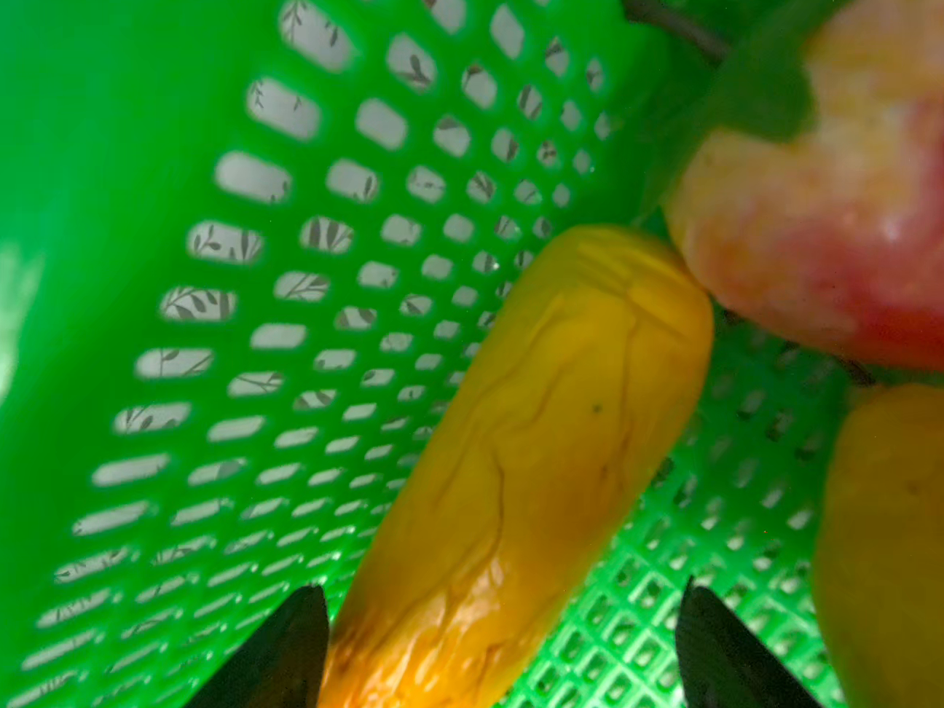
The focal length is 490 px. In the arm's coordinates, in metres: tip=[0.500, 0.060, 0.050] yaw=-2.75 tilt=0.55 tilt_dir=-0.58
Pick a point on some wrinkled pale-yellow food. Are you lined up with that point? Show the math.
Wrinkled pale-yellow food: pixel (575, 403)
Going straight down, the gripper lands at: (497, 615)
Offset right in the image ≈ 0.017 m
Offset up in the image ≈ 0.041 m
Image right, in the arm's axes = (cos(yaw), sin(yaw)) = (cos(-2.75), sin(-2.75)) = (-0.924, -0.382)
Image up, in the arm's axes = (-sin(yaw), cos(yaw)) = (0.382, -0.924)
Move = offset right · image right + offset up · image up = 0.017 · (-0.924, -0.382) + 0.041 · (0.382, -0.924) = (0.000, -0.044) m
Target = tip + move = (0.500, 0.060) + (0.000, -0.044) = (0.500, 0.016) m
Distance to move = √(0.000² + (-0.044)²) = 0.044 m
Lined up (within 0.02 m)? 0.044 ≥ 0.02, so no
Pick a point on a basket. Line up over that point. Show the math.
Basket: pixel (249, 138)
Going straight down, the gripper lands at: (497, 615)
Offset right in the image ≈ -0.011 m
Offset up in the image ≈ 0.071 m
Image right, in the arm's axes = (cos(yaw), sin(yaw)) = (cos(-2.75), sin(-2.75)) = (-0.924, -0.382)
Image up, in the arm's axes = (-sin(yaw), cos(yaw)) = (0.382, -0.924)
Move = offset right · image right + offset up · image up = -0.011 · (-0.924, -0.382) + 0.071 · (0.382, -0.924) = (0.037, -0.061) m
Target = tip + move = (0.500, 0.060) + (0.037, -0.061) = (0.537, -0.001) m
Distance to move = √(0.037² + (-0.061)²) = 0.071 m
Lined up already (within 0.02 m)? 0.071 ≥ 0.02, so no
